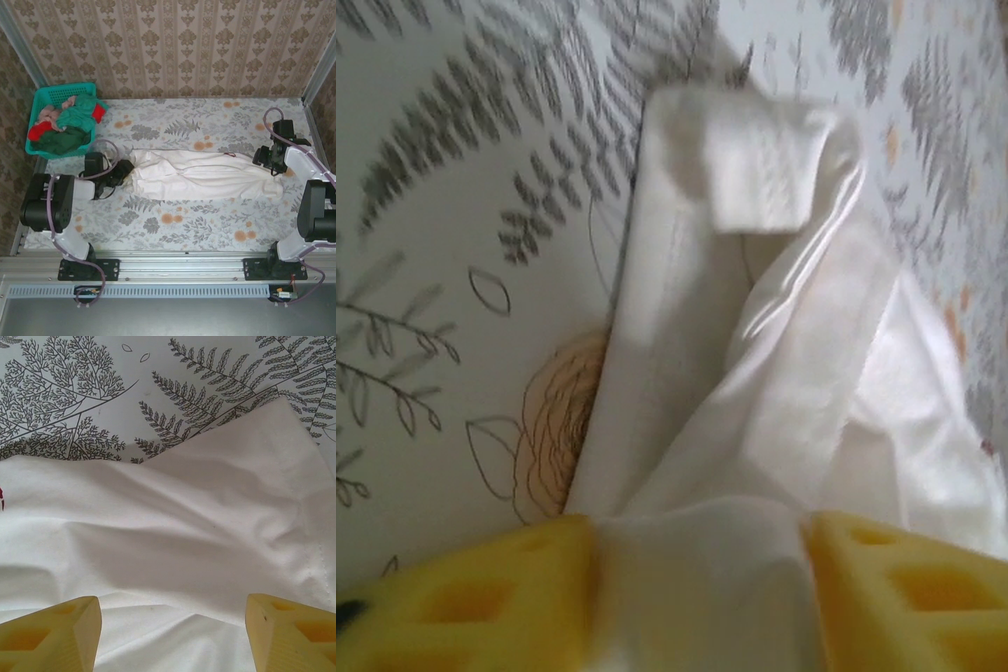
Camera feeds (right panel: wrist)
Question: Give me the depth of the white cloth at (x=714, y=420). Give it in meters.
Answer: About 0.105m

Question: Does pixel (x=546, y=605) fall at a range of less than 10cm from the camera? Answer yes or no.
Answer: Yes

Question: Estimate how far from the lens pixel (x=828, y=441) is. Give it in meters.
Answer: About 0.113m

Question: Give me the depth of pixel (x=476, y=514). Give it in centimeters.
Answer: About 8.7cm

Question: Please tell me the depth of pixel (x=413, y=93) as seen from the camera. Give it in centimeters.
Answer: About 7.6cm

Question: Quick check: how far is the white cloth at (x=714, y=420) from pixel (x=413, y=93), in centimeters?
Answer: About 7.2cm

